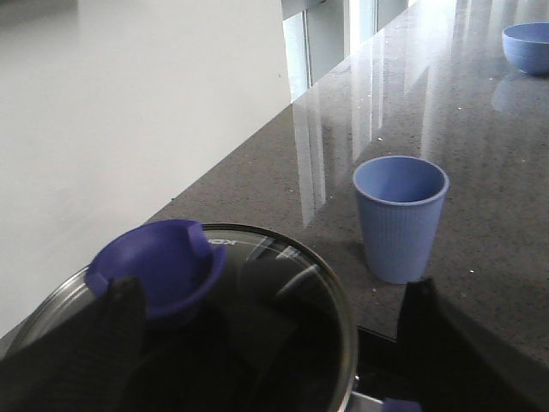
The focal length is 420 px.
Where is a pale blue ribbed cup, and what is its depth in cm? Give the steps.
Pixel: (401, 189)
Edges: (375, 274), (408, 156)
Size in the image = √((408 - 375)² + (274 - 156)²) = 123 px
Physical size ≈ 11.9 cm
Distance from the camera = focal length · physical size / size in the image = 420 · 11.9 / 123 = 40.6 cm
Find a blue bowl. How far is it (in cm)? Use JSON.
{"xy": [527, 57], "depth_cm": 77.4}
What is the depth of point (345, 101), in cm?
78.9
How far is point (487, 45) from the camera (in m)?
0.953
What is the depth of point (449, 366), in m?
0.087
